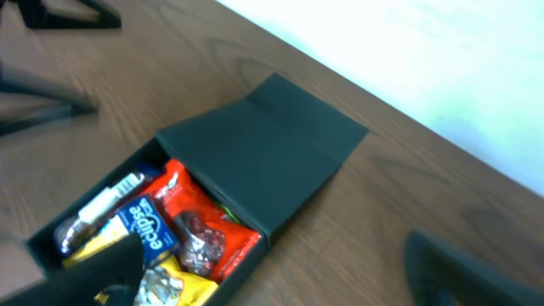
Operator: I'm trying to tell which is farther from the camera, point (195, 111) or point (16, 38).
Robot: Seen from the camera, of point (195, 111) and point (16, 38) the further one is point (16, 38).
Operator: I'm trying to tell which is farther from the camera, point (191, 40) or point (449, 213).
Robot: Seen from the camera, of point (191, 40) and point (449, 213) the further one is point (191, 40).
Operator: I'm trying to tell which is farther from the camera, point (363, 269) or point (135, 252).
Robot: Seen from the camera, of point (363, 269) and point (135, 252) the further one is point (363, 269).
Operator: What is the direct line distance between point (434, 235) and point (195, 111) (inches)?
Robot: Point (195, 111) lies at a distance from point (434, 235) of about 16.0 inches.
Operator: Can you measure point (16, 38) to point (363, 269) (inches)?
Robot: Taking depth into account, point (16, 38) and point (363, 269) are 31.7 inches apart.
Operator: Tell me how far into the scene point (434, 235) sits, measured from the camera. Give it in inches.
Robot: The camera depth at point (434, 235) is 14.2 inches.
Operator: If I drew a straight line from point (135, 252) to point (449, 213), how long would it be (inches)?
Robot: Between point (135, 252) and point (449, 213), the distance is 16.2 inches.
